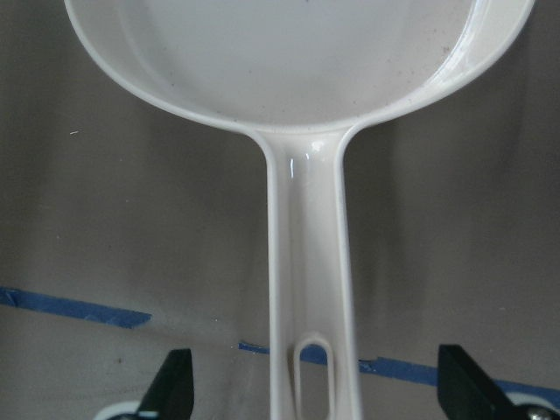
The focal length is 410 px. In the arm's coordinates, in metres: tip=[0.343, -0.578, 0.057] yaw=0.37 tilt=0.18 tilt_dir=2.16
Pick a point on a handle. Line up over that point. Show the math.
Handle: pixel (311, 306)
Going straight down, the gripper lands at: (309, 325)
Offset right in the image: about 0.000 m
Offset up in the image: about 0.023 m
Image right, in the arm's axes = (cos(yaw), sin(yaw)) = (cos(0.37), sin(0.37)) = (0.932, 0.362)
Image up, in the arm's axes = (-sin(yaw), cos(yaw)) = (-0.362, 0.932)
Move = offset right * image right + offset up * image up = 0.000 * (0.932, 0.362) + 0.023 * (-0.362, 0.932) = (-0.008, 0.021) m
New position = tip + move = (0.343, -0.578) + (-0.008, 0.021) = (0.335, -0.557) m
Length of the move = sqrt((-0.008)^2 + 0.021^2) = 0.022 m
Already lined up (within 0.02 m)? 0.022 >= 0.02, so no
